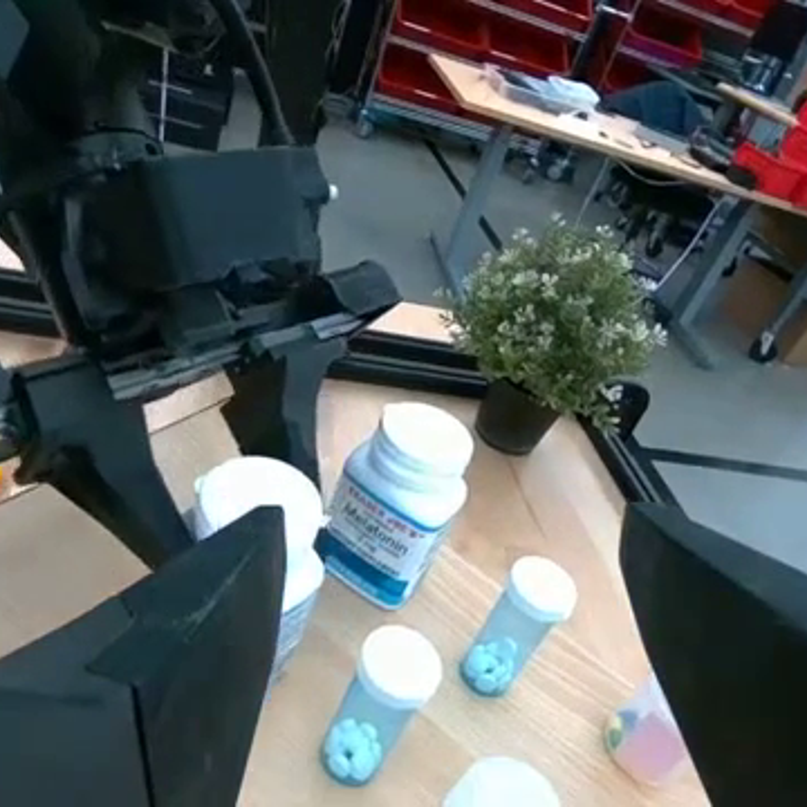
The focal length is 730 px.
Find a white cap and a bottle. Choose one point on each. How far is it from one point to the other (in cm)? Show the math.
White cap: pixel (402, 669), depth ≈ 22.2 cm
Bottle: pixel (402, 492), depth ≈ 28.8 cm
Gap in the image plane ≈ 4.7 cm
Depth gap = 28.8 - 22.2 = 6.6 cm
Distance = √(gap in the image plane² + depth gap²) = √(4.7² + 6.6²) = 8.1 cm
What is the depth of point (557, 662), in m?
0.323
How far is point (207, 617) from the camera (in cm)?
7.2
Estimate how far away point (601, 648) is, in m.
0.536
